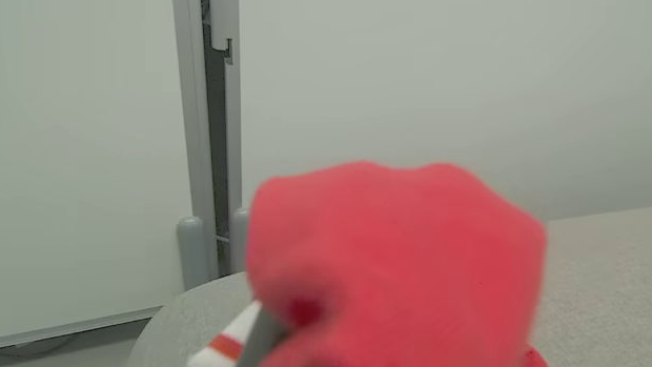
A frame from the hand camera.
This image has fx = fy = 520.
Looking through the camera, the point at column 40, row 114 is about 63 centimeters away.
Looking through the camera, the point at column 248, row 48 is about 67 centimeters away.
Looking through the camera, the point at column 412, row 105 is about 79 centimeters away.
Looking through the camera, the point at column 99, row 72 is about 63 centimeters away.
